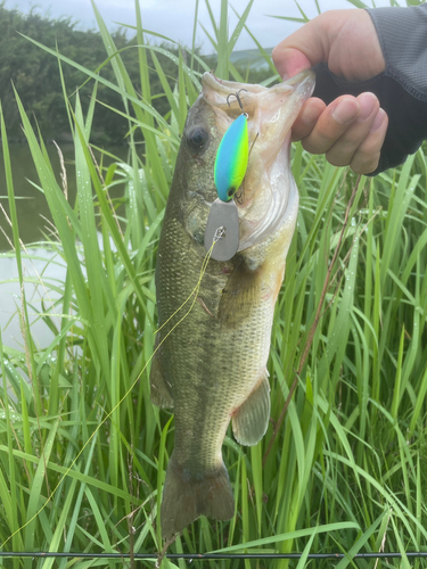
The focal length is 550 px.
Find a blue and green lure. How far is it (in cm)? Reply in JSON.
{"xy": [228, 188], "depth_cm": 36.7}
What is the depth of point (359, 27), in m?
0.478
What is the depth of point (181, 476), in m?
0.456
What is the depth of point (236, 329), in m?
0.430
